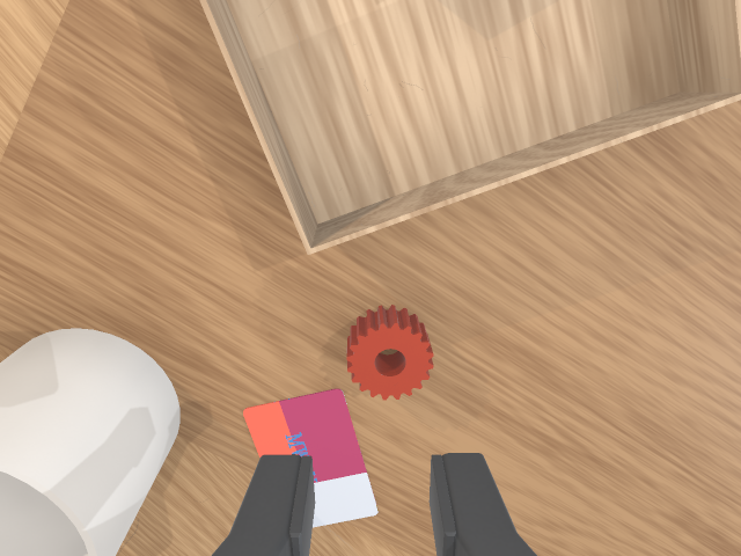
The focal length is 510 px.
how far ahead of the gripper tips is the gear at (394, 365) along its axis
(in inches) 5 in
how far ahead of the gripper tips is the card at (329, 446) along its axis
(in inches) 5 in
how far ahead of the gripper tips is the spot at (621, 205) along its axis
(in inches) 6 in
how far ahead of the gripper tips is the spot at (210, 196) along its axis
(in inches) 5 in
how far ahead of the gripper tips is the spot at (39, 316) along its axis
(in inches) 5 in
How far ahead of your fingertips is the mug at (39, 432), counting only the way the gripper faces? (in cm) 6 cm
